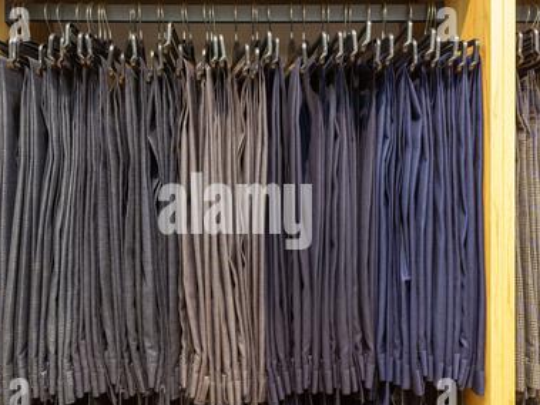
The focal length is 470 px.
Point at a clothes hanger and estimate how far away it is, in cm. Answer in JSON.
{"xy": [530, 42], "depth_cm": 107.8}
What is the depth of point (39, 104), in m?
1.073
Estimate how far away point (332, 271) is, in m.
1.045
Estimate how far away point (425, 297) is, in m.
1.063
